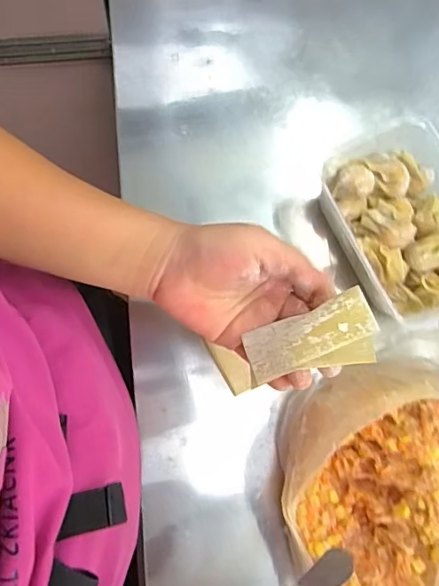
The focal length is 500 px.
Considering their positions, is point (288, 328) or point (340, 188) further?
point (340, 188)

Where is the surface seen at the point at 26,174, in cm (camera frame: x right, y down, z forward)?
(-12.4, -7.6, 31.3)

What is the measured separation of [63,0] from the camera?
5.401 feet

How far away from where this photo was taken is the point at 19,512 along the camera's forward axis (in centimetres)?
22.7

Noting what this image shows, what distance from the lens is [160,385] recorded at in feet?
2.201

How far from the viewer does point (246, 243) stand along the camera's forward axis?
31.2 centimetres

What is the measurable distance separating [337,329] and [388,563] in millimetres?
189

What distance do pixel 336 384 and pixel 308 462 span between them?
68 mm

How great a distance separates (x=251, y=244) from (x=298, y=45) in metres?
0.759

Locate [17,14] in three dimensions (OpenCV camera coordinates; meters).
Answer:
(-0.691, -0.950, 1.671)

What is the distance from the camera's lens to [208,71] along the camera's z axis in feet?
3.339

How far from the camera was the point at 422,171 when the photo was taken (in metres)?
0.441

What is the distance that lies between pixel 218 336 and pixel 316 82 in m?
0.812

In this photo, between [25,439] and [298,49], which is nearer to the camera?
[25,439]

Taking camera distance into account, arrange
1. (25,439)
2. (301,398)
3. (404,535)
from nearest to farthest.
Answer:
(25,439) → (404,535) → (301,398)

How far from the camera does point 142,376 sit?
0.665 m

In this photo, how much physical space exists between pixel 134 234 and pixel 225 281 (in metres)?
0.066

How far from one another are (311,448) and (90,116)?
1.218 m

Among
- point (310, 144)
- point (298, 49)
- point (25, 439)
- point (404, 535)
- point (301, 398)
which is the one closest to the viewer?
point (25, 439)

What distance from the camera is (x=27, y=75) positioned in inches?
52.73

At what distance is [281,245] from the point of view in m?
0.312

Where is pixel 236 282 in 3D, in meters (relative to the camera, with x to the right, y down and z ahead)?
(0.010, -0.007, 0.320)

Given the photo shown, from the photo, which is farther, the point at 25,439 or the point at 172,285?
the point at 172,285
